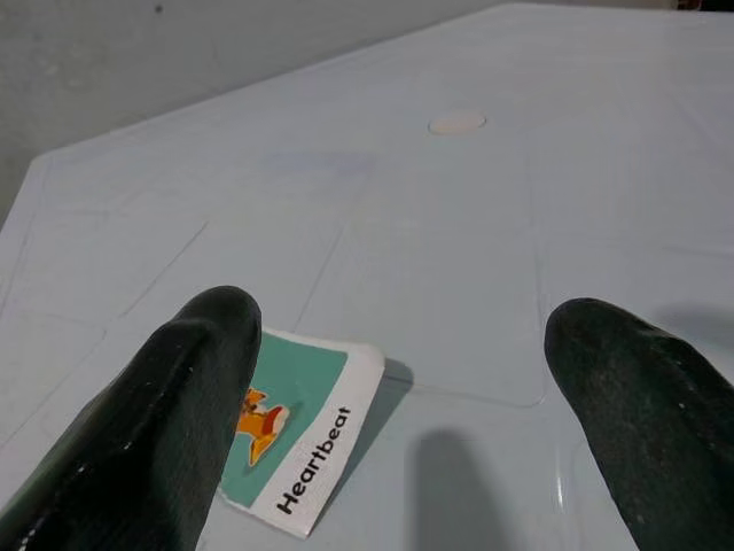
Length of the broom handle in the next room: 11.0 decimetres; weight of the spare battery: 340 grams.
[request] How far into the scene is the small teal wrapper at [296, 431], counting from the camera? (in cm) Round it.
[reply] About 17 centimetres
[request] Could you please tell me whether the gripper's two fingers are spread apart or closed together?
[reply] The two fingers are spread apart.
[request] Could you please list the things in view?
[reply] Two dark gripper fingers, a teal and white printed item, a pale surface, a grey background
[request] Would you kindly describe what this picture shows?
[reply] Two dark gripper fingers reach over a pale, scuffed surface, with a small teal and white item marked "Heartbeat" partly behind the left finger.
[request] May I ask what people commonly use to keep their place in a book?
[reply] A bookmark
[request] How far is the surface at [455, 458] beyond the surface at [674, 428] as seen from the camera? (in cm) Round it.
[reply] About 9 centimetres
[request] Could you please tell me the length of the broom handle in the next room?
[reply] The broom handle is 11.0 decimetres long.
